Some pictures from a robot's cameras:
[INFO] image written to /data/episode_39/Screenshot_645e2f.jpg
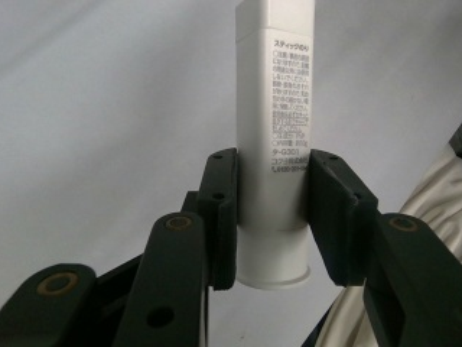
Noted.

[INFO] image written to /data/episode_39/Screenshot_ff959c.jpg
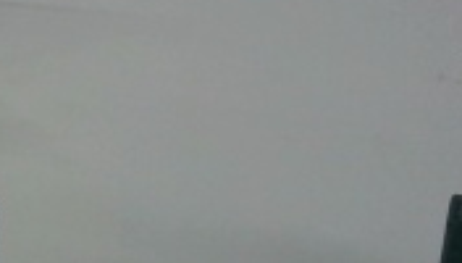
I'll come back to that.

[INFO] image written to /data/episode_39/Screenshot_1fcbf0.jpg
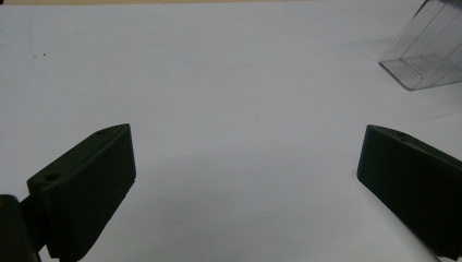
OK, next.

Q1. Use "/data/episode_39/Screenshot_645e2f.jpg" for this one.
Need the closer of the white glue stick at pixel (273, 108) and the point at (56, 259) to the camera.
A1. The white glue stick at pixel (273, 108), by the look of it.

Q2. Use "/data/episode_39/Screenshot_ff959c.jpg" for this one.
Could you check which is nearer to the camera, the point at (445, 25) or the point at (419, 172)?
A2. The point at (419, 172).

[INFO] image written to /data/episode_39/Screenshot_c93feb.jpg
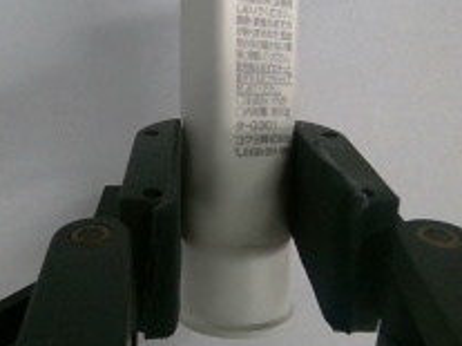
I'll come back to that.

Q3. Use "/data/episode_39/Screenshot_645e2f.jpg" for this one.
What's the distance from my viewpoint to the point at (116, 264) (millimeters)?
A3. Depth: 148 millimetres.

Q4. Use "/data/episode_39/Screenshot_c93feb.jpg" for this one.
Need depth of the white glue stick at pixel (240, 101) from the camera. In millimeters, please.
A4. Looks like 93 millimetres.

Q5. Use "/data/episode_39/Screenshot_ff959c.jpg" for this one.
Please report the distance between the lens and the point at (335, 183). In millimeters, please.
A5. The depth is 192 millimetres.

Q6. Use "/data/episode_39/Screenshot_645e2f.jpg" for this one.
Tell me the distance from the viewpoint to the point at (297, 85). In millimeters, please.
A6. It's about 96 millimetres away.

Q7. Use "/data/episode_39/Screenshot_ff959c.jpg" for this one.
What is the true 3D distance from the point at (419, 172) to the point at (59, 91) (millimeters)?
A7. The distance is about 141 millimetres.

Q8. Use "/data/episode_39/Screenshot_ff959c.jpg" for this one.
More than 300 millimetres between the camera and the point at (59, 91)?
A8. no

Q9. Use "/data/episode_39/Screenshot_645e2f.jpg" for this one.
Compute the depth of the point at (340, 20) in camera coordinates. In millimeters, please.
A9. I'd say 189 millimetres.

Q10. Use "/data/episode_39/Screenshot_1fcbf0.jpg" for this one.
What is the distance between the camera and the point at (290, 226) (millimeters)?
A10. Roughly 170 millimetres.

